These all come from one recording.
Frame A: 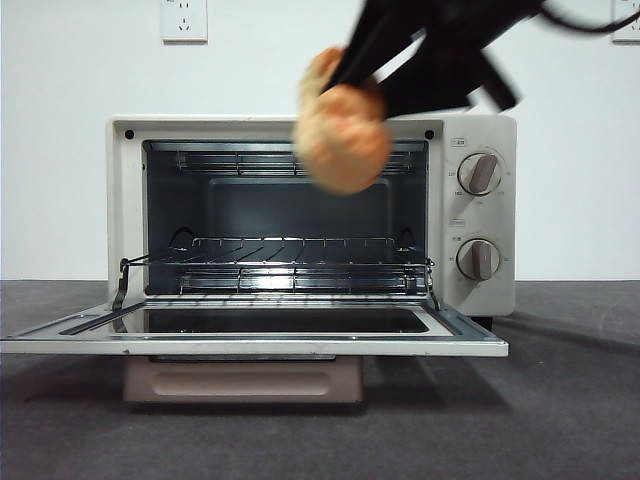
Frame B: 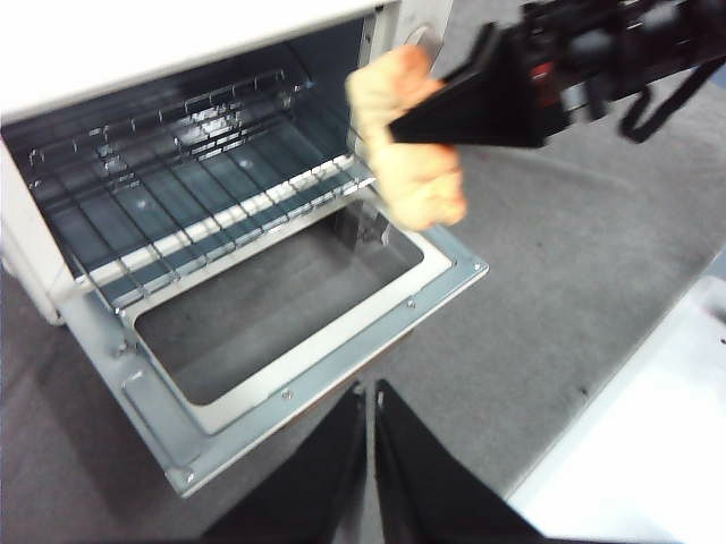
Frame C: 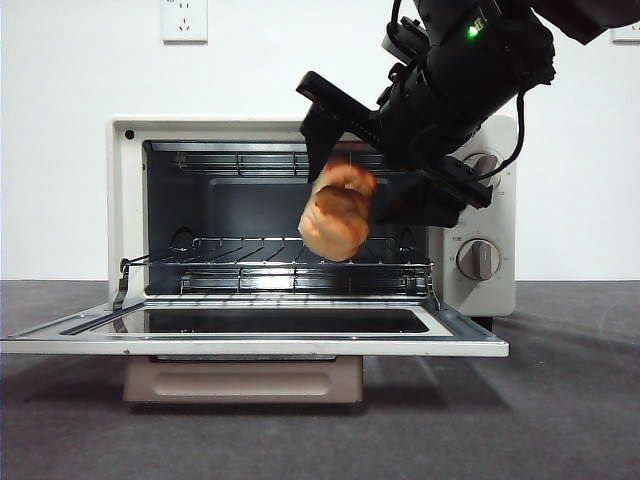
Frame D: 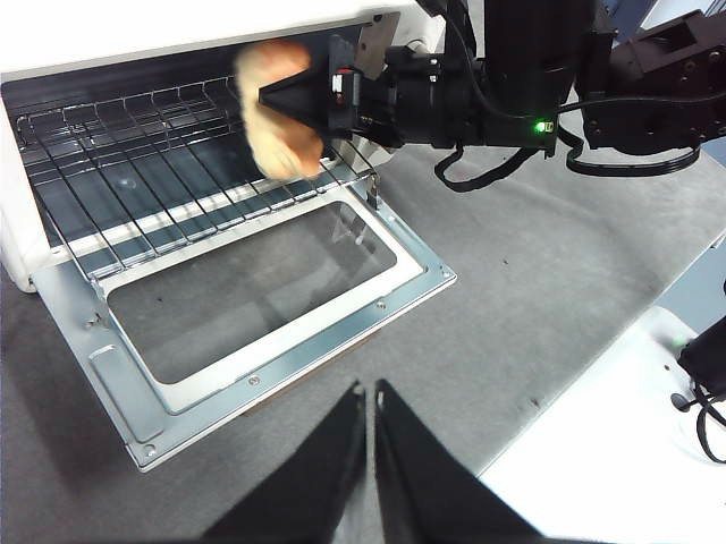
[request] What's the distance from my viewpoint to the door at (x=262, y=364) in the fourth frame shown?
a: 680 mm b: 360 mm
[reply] b: 360 mm
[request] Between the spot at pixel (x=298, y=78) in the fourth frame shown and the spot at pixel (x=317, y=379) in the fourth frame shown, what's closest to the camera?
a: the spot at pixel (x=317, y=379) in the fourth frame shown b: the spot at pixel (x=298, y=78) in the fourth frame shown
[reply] b: the spot at pixel (x=298, y=78) in the fourth frame shown
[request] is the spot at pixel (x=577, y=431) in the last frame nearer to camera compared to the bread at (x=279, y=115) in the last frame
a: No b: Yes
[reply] a: No
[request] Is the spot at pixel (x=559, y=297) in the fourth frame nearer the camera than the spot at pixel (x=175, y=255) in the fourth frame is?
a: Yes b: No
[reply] b: No
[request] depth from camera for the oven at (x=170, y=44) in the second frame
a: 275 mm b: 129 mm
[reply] a: 275 mm
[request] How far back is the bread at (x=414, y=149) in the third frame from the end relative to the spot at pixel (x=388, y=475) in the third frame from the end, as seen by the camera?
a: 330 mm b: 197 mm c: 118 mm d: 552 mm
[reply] b: 197 mm
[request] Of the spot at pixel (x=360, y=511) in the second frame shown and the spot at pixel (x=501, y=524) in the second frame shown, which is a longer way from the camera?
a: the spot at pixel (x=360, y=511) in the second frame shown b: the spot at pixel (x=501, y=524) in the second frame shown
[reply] a: the spot at pixel (x=360, y=511) in the second frame shown
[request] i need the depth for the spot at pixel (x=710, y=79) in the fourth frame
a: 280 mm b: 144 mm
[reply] a: 280 mm
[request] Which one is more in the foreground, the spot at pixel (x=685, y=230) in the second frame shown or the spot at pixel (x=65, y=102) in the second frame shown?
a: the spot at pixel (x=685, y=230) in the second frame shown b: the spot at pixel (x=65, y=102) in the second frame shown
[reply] b: the spot at pixel (x=65, y=102) in the second frame shown
